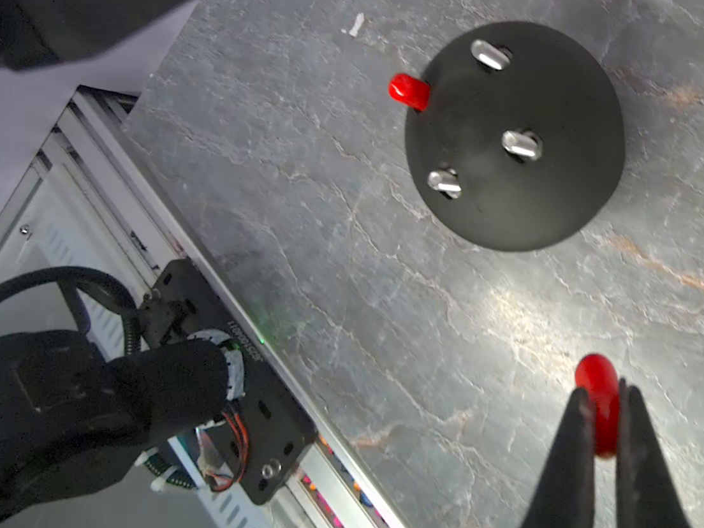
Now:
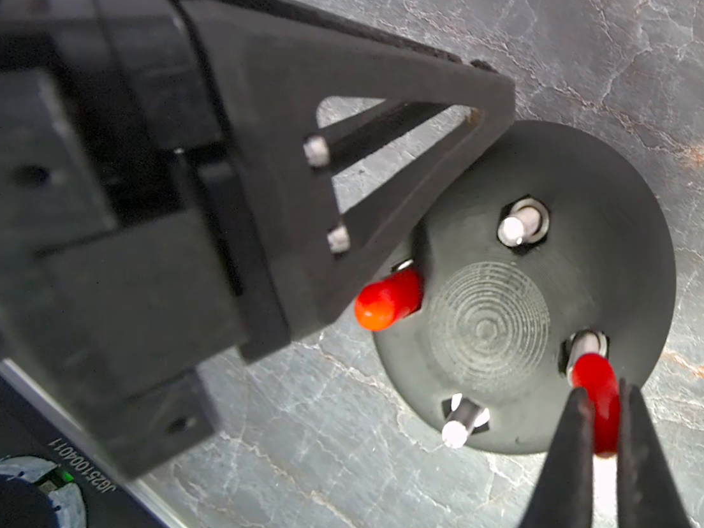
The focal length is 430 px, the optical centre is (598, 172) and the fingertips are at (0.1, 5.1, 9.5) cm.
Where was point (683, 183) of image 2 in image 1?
[667, 120]
